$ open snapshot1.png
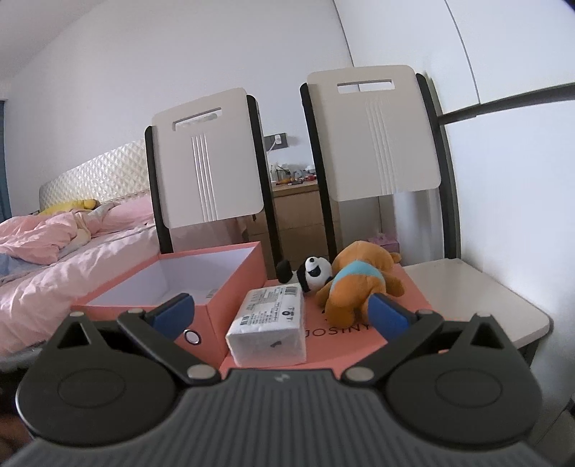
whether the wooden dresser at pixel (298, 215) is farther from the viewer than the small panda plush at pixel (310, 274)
Yes
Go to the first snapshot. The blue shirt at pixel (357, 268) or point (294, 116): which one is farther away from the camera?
Point (294, 116)
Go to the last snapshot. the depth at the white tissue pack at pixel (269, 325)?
0.294 metres
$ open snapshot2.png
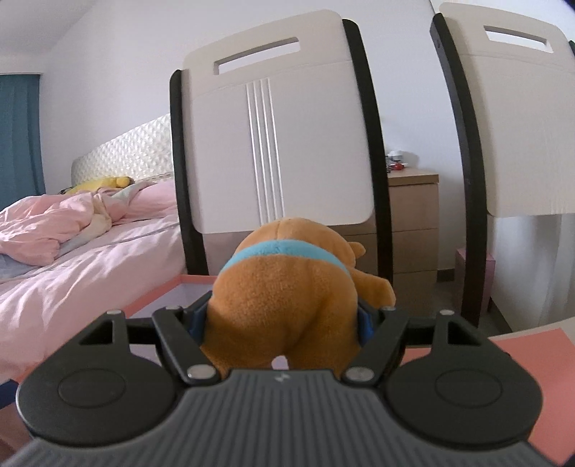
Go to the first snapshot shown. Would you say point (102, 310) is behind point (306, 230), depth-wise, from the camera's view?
No
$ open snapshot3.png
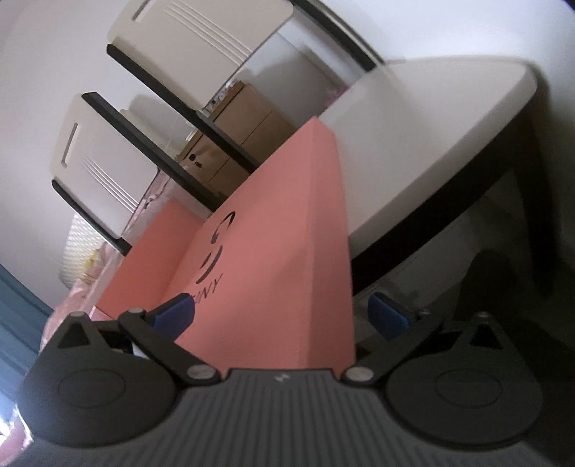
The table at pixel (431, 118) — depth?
0.174 metres
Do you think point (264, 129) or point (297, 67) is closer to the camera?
Point (264, 129)
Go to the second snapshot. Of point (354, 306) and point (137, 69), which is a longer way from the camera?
Point (137, 69)
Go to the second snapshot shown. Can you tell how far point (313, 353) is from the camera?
0.094 metres
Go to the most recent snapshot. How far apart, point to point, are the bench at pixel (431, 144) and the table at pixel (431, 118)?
0.037 metres
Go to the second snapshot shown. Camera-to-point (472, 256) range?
0.290 metres
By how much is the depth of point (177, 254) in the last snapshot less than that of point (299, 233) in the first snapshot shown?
0.670 metres
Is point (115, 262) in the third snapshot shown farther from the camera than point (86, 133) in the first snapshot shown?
No
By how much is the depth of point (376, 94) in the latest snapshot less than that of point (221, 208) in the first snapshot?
0.364 metres
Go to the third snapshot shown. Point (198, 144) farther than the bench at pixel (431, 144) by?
0.815 metres
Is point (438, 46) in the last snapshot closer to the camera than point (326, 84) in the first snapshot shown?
Yes
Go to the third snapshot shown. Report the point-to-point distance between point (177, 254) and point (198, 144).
0.649 metres
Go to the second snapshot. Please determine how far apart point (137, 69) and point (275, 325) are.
1.930 metres
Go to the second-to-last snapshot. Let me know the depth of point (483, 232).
0.275 metres
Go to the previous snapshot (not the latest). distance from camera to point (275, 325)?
0.092 metres
